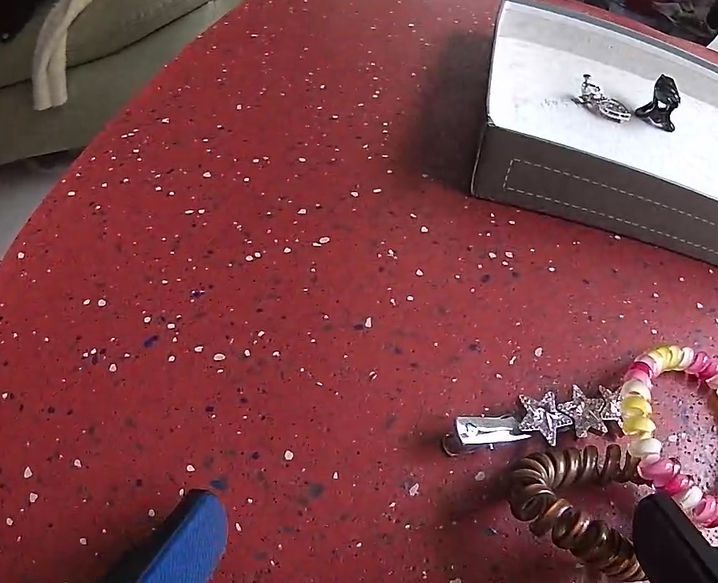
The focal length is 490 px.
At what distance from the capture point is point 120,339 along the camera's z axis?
0.15 m

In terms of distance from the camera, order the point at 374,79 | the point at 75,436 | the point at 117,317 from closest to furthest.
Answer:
1. the point at 75,436
2. the point at 117,317
3. the point at 374,79

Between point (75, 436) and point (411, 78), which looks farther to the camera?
point (411, 78)

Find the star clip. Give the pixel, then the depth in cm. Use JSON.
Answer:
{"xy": [533, 423], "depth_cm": 12.4}

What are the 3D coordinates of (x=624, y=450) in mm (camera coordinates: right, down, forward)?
(81, 48, 127)

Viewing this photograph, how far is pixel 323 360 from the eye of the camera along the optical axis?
148mm

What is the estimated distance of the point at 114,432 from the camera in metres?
0.13

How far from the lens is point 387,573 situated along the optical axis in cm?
10.8

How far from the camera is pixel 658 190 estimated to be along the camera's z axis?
16.0 cm

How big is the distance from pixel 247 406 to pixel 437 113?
0.18m

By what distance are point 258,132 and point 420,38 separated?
0.15 metres

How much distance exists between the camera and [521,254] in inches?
6.95

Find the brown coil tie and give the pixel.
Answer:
(572, 510)

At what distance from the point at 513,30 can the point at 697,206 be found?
22.2 cm

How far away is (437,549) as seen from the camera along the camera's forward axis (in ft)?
0.37

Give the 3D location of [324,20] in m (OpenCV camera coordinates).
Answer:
(-0.033, -0.209, 0.333)

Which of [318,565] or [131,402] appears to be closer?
[318,565]

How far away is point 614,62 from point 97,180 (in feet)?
1.14

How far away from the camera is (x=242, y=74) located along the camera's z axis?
0.899 feet
